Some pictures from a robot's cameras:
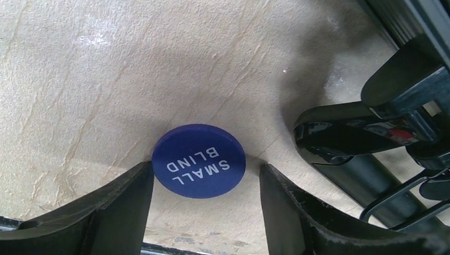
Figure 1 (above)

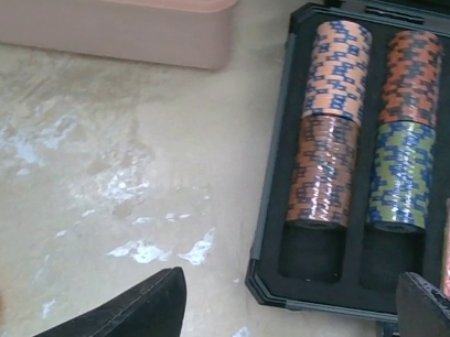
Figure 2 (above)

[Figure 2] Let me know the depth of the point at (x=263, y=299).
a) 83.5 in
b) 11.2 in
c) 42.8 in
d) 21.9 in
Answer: b
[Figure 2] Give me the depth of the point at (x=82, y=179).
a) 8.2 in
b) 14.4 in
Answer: b
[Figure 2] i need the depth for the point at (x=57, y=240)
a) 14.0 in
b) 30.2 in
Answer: a
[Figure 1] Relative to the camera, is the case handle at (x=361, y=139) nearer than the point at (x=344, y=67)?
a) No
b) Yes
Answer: b
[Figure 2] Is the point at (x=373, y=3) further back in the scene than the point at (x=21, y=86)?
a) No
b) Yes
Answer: a
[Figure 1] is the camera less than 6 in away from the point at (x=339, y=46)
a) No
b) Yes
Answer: b
